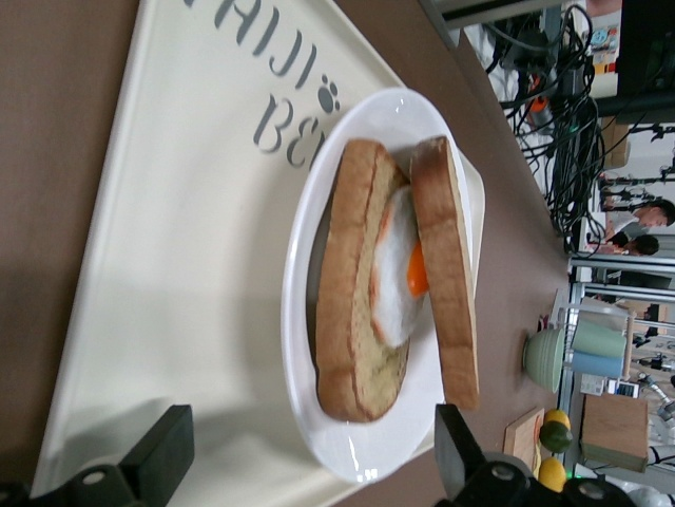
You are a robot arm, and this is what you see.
| lens-to-spot at (x=83, y=188) distance | 5.0 inches |
| fried egg position in the image | (x=399, y=278) |
| farther from lens, the spot at (x=418, y=305) or the spot at (x=99, y=154) | the spot at (x=418, y=305) |
